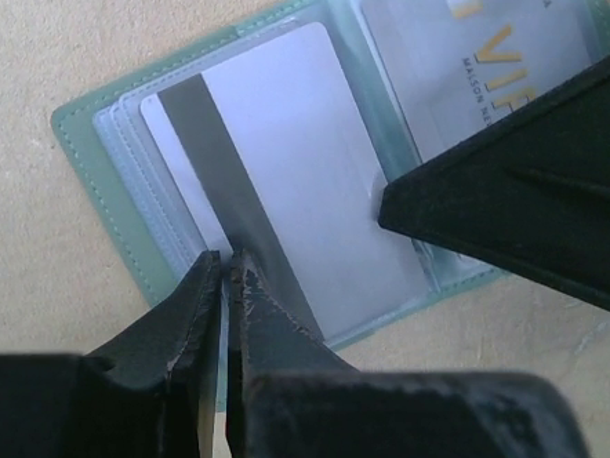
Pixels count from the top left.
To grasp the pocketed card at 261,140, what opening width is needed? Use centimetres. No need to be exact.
6 centimetres

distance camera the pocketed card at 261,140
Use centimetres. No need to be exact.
16 centimetres

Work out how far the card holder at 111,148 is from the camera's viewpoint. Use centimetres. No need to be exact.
16 centimetres

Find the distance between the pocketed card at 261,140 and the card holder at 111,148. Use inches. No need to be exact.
2 inches

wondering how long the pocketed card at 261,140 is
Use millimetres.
93 millimetres

